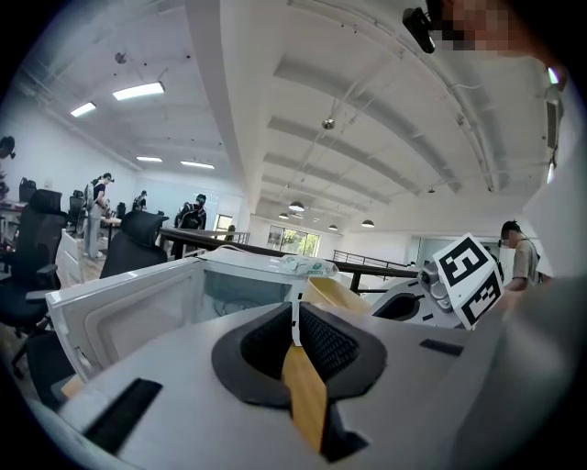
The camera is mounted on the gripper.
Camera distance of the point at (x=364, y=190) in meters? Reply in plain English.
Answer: The camera is 5.08 m from the point at (x=364, y=190).
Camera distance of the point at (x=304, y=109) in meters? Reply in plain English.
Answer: The camera is 2.32 m from the point at (x=304, y=109).
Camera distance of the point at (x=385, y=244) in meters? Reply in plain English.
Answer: The camera is 5.34 m from the point at (x=385, y=244).
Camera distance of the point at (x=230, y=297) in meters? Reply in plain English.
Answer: The camera is 0.54 m from the point at (x=230, y=297).
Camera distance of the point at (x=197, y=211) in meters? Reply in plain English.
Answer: The camera is 1.81 m from the point at (x=197, y=211).
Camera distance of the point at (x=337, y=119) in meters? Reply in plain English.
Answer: The camera is 2.40 m from the point at (x=337, y=119).
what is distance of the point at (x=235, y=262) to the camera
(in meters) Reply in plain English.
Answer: About 0.42 m.
